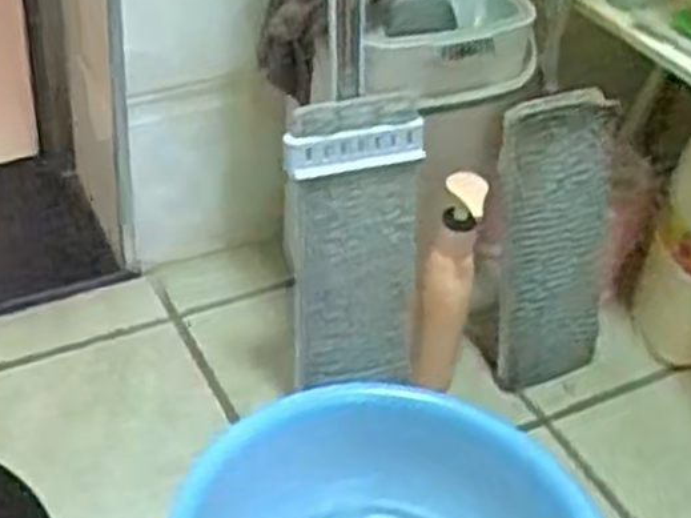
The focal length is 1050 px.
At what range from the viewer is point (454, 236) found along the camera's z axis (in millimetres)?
1048

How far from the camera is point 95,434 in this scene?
42.36 inches

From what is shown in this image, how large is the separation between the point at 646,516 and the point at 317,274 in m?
0.403

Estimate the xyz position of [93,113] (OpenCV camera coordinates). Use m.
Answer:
(-0.321, -0.185, 1.314)

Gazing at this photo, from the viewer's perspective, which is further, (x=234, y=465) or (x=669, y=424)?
(x=669, y=424)

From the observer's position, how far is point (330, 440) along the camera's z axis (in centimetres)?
99.4

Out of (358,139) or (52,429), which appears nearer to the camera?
(358,139)

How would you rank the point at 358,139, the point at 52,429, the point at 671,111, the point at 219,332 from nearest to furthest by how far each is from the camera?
the point at 358,139 → the point at 52,429 → the point at 219,332 → the point at 671,111

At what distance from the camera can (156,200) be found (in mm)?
1223

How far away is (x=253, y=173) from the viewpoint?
1.223 m

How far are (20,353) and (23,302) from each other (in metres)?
0.095

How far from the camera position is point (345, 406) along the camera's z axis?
0.989m

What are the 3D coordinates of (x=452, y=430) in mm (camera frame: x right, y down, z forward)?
(97, 157, 983)

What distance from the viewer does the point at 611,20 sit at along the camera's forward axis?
1.075m

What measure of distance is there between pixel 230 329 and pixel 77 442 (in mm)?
213

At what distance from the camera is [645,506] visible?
1091 millimetres

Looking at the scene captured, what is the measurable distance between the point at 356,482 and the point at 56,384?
13.50 inches

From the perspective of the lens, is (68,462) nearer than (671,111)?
Yes

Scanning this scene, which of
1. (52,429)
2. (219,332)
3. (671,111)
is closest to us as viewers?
(52,429)

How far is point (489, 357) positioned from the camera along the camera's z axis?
121.7 centimetres

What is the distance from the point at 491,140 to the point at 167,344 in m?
0.418

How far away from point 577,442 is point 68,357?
0.552m

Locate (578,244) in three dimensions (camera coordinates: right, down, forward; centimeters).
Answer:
(25.1, -1.7, 115.8)
